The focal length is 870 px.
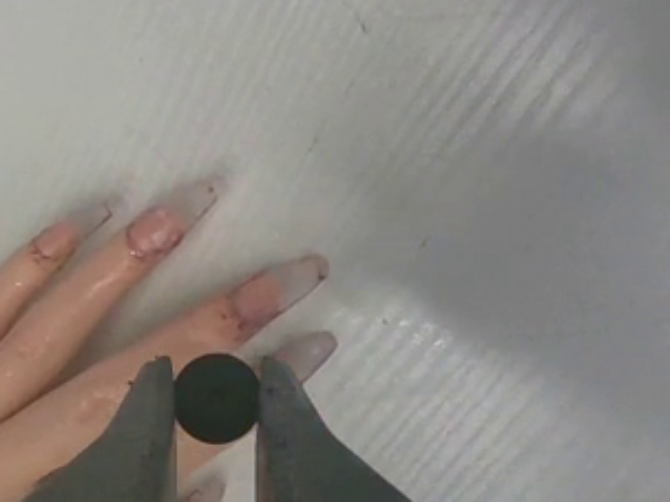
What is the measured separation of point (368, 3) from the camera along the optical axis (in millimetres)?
186

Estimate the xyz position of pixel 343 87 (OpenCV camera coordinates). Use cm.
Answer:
(0.1, -3.5, 19.0)

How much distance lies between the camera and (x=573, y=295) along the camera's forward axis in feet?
0.604

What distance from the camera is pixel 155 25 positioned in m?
0.201

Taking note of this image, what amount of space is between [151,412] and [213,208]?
3.79 inches

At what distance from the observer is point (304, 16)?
0.624 feet

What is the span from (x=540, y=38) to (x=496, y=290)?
0.170 ft

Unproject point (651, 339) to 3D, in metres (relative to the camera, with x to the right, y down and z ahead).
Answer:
(0.063, 0.018, 0.181)

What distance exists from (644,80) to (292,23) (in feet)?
0.237

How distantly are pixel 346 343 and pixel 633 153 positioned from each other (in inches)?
2.87

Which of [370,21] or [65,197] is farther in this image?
[65,197]

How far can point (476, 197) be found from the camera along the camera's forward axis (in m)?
0.186

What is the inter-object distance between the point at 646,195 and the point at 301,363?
0.081m

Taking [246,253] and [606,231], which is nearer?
[606,231]

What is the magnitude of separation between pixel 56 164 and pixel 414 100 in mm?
94

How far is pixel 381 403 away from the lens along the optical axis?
0.202 m

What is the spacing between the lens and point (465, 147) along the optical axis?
0.185 m

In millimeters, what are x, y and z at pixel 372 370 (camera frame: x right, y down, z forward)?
(8, 28, 201)

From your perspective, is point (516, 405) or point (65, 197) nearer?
point (516, 405)

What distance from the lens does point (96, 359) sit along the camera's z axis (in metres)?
0.217

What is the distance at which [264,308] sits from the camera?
0.194 metres
